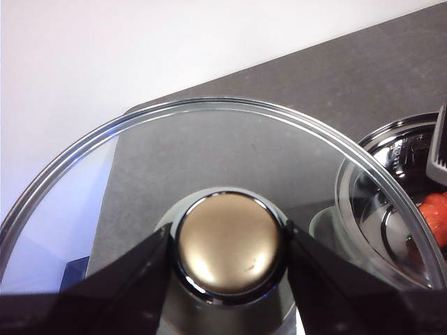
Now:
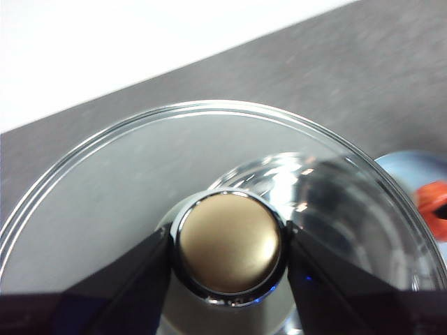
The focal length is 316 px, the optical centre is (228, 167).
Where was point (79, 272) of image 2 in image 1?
hidden
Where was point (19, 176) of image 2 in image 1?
[191, 126]
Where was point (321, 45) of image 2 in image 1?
out of view
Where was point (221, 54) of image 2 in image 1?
[382, 26]
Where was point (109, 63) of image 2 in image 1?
[271, 34]
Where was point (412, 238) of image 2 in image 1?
out of view
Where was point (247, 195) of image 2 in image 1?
moved
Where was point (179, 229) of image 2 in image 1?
moved
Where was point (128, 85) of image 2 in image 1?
[284, 56]
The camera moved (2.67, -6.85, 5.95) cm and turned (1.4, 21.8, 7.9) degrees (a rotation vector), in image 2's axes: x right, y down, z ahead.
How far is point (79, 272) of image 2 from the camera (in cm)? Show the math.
In image 1: hidden, so can't triangulate
Depth ≈ 50.0 cm
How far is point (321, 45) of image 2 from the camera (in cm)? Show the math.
In image 1: out of view, so can't triangulate
Depth ≈ 78.8 cm
